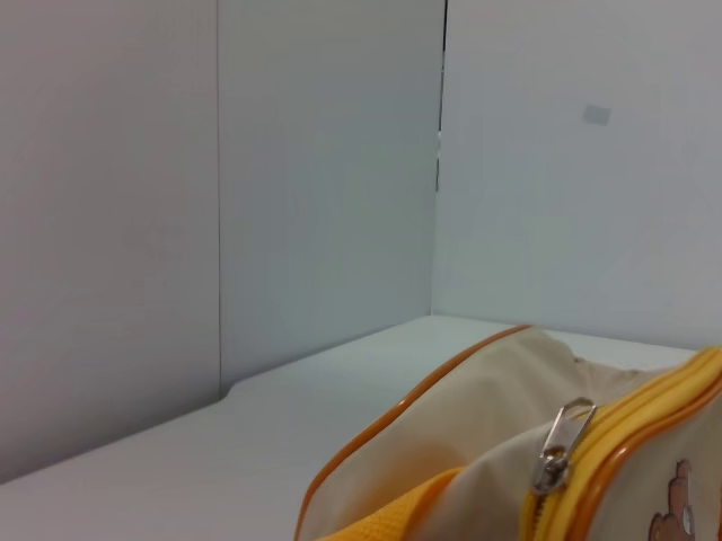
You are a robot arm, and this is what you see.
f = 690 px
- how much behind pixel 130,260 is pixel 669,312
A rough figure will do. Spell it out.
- two hundred seventy-four millimetres
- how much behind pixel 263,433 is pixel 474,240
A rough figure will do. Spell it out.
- four hundred six millimetres
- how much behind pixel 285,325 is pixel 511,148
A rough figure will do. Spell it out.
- one hundred eighty-eight millimetres
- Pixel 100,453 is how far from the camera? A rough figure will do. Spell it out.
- four hundred sixty-seven millimetres
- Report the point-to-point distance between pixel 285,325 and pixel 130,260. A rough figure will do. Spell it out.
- two hundred three millimetres
